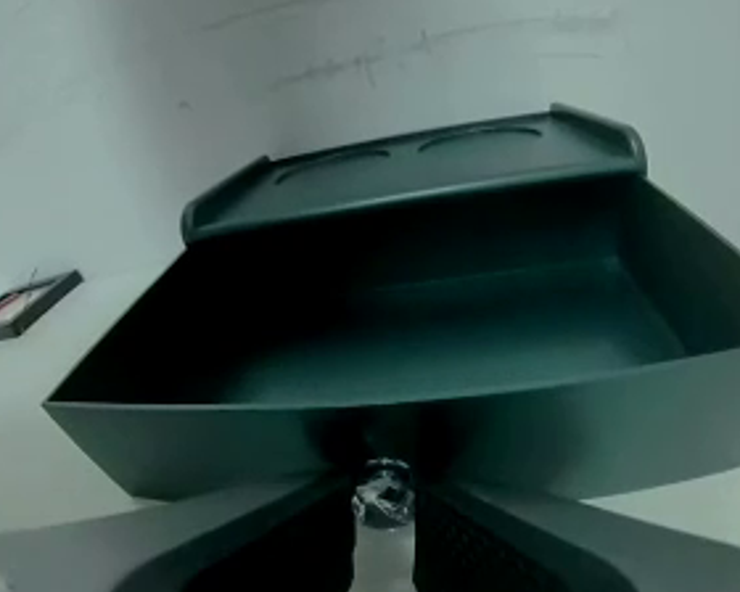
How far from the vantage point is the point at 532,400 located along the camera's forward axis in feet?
0.32

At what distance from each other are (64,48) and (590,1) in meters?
0.45

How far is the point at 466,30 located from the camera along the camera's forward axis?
259mm

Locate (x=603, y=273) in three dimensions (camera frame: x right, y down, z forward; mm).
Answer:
(138, -13, 214)

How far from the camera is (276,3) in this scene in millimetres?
261

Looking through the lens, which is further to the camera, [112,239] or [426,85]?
[112,239]

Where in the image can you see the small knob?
(384, 495)

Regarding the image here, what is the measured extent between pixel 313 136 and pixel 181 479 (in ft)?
0.88

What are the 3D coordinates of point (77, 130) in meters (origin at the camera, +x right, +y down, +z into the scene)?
(-0.287, -0.159, 0.326)

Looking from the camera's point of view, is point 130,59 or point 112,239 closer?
point 130,59

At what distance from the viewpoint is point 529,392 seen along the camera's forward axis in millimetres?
95

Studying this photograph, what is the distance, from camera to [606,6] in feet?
0.76

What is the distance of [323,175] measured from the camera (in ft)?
0.82

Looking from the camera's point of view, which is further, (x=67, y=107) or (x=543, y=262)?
(x=67, y=107)

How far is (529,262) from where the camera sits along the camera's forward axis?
22.8 cm

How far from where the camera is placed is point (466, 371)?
0.19m

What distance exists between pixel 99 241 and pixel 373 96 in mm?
326

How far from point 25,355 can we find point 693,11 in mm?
634
